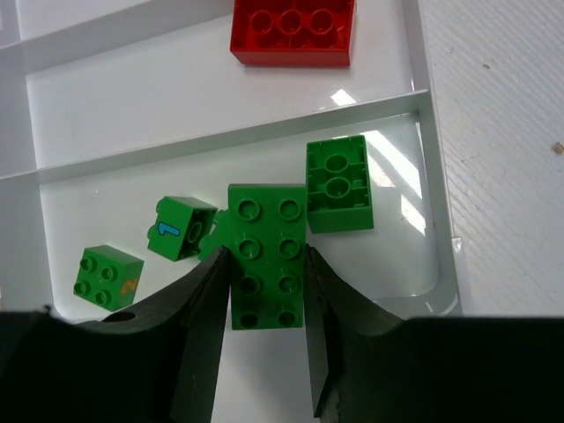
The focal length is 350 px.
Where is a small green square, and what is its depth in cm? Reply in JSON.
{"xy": [108, 277], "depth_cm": 21.2}
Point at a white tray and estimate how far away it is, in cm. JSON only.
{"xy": [108, 131], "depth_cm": 23.1}
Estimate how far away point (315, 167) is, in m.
0.176
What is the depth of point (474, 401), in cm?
2.9
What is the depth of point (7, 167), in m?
0.229
